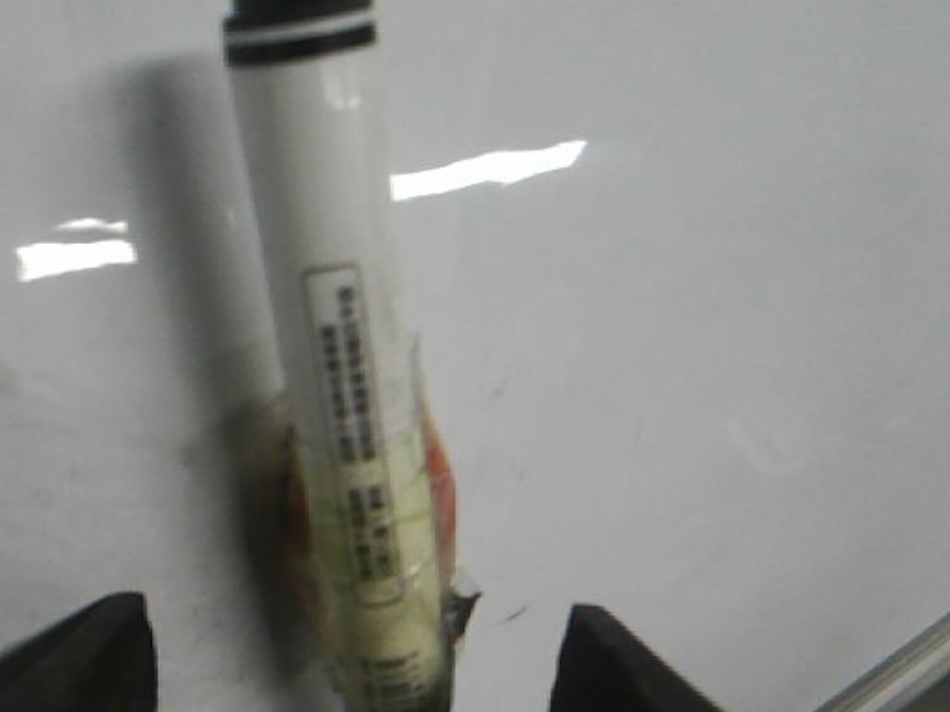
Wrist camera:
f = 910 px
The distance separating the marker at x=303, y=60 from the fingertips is 7.4 centimeters.
